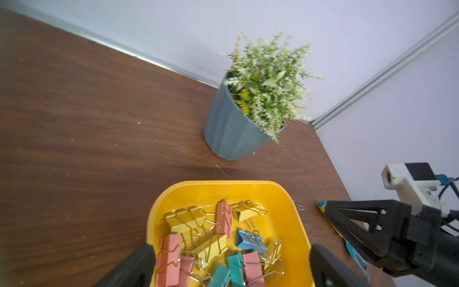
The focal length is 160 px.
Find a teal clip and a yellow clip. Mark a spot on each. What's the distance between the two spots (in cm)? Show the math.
Teal clip: pixel (235, 259), depth ≈ 23.9 cm
Yellow clip: pixel (184, 219), depth ≈ 22.8 cm
Gap across the image ≈ 9.4 cm
Depth gap = 23.9 − 22.8 = 1.1 cm
Straight-line distance = √(gap across the image² + depth gap²) = √(9.4² + 1.1²) = 9.5 cm
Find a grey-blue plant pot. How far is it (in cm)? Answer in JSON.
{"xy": [233, 135], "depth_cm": 27.7}
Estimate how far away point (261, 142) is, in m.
0.29
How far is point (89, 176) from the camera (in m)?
0.21
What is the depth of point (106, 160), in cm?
22.5
